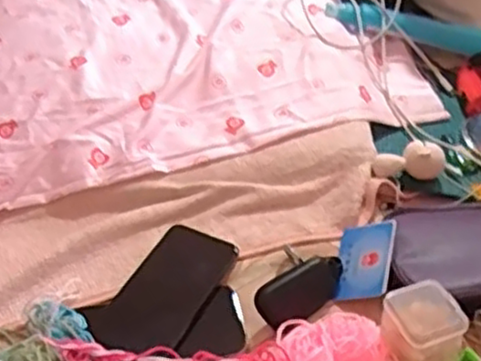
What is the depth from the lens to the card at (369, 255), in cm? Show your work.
Edge pixels: (368, 224), (362, 299)
Physical size across the view ≈ 7.0 cm
Size in pixels = √((368 - 362)² + (299 - 224)²) = 75 px
Focal length ≈ 710 px
Depth = focal length · physical size / size in pixels = 710 · 7.0 / 75 = 66.3 cm
